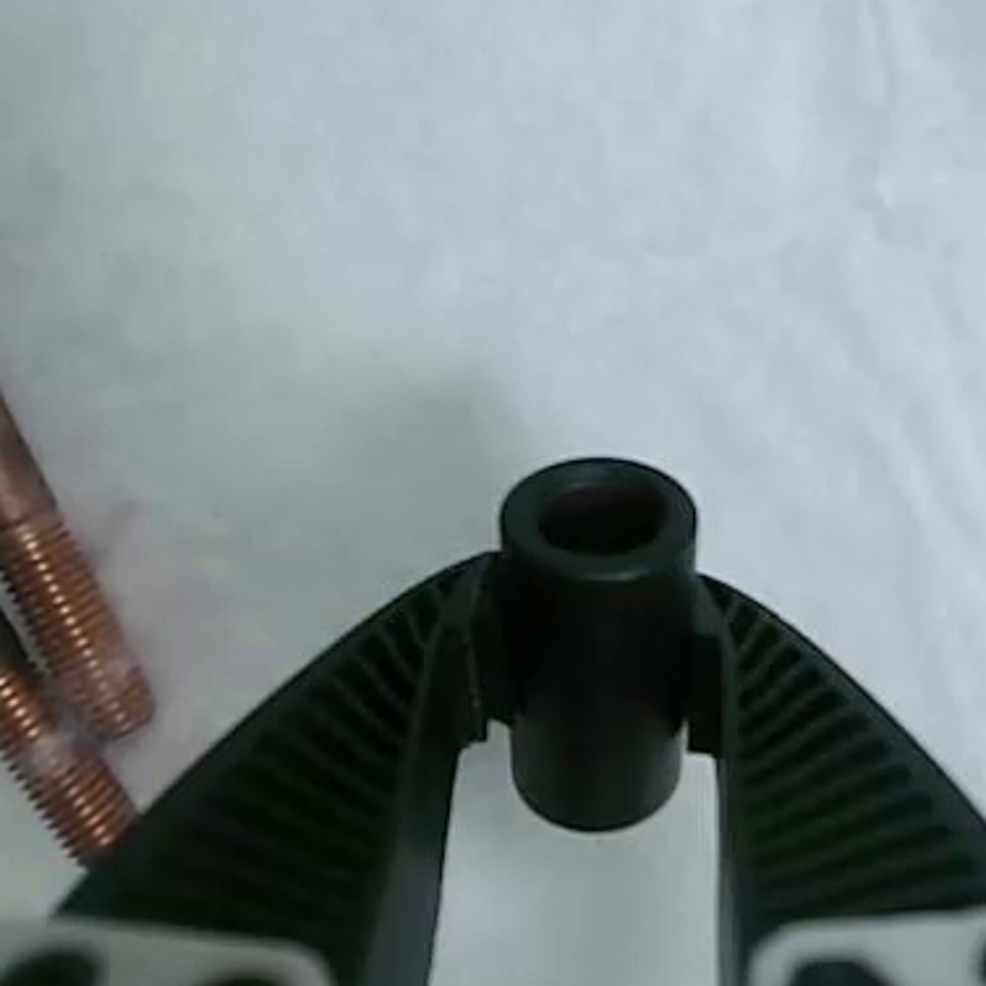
Input: What is the real-world size of the held sleeve at its longest? Measure in inches.
Output: 1.7 inches
Input: To grasp the held sleeve, what opening width is needed? Measure in inches.
Output: 1.0 inches
Input: i need the depth for the held sleeve
Measure in inches.
Output: 4.9 inches
